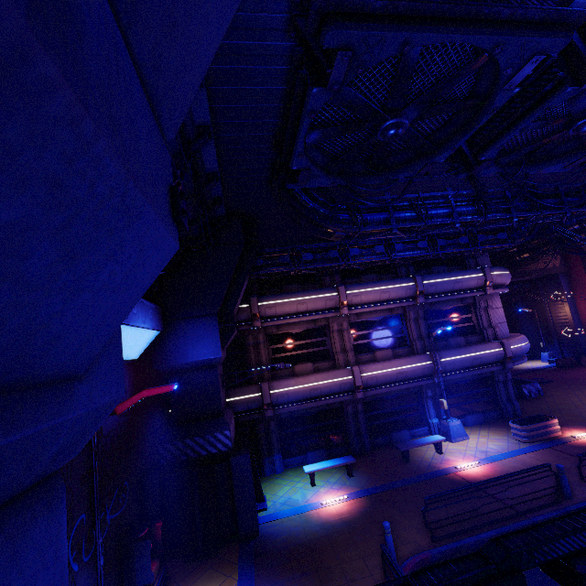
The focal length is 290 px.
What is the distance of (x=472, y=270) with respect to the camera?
1866 centimetres

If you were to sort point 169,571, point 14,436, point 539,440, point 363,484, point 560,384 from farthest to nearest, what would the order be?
point 560,384 → point 539,440 → point 363,484 → point 169,571 → point 14,436

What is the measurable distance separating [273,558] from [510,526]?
297 inches

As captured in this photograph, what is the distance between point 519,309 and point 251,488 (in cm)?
3549

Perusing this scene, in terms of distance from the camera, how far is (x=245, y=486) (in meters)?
10.8

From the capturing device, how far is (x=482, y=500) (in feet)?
34.8

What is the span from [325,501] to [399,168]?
13.0 m

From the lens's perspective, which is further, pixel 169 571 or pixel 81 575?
pixel 169 571

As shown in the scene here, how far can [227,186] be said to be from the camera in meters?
10.9

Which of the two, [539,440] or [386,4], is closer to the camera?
[386,4]

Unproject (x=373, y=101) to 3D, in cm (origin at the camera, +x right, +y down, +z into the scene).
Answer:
(191, -458, 700)

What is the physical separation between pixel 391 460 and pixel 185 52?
17.4 metres

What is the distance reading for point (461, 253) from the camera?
16250 mm

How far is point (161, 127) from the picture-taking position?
2.03 m

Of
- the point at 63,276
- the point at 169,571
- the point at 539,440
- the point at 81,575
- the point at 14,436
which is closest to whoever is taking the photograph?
the point at 63,276

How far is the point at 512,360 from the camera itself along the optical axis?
60.4 feet

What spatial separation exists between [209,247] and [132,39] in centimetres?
1166

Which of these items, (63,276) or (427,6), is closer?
(63,276)

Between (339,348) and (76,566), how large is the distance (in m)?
13.3

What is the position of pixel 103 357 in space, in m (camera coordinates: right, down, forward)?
(-1.39, 0.47, 2.15)

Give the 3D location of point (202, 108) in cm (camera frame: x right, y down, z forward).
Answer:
(-202, -413, 657)

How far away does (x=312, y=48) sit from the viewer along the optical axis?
541cm

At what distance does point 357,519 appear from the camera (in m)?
10.6
